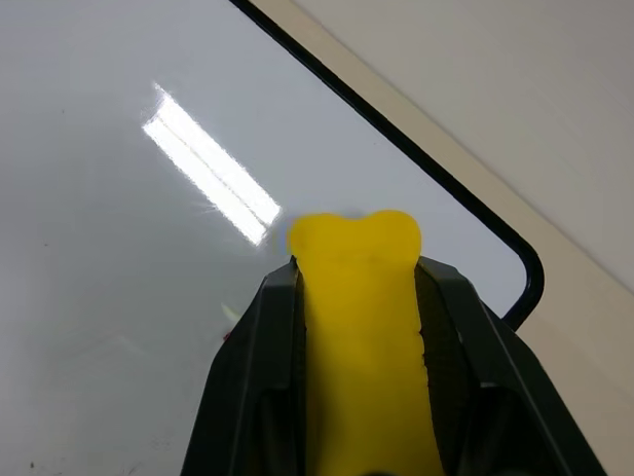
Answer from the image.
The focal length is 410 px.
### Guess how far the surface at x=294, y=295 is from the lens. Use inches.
Relative to the camera, the surface at x=294, y=295 sits at a depth of 3.1 inches.

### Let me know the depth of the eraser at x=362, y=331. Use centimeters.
The eraser at x=362, y=331 is at a depth of 8.7 centimeters.

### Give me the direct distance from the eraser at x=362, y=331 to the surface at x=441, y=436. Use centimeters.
In the real scene, the eraser at x=362, y=331 and the surface at x=441, y=436 are separated by 2.5 centimeters, point to point.

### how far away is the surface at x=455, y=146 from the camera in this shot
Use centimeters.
From where the picture was taken, the surface at x=455, y=146 is about 13.0 centimeters away.

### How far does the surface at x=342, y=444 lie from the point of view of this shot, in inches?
Seen from the camera, the surface at x=342, y=444 lies at a depth of 3.0 inches.

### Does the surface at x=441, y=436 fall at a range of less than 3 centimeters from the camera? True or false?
False

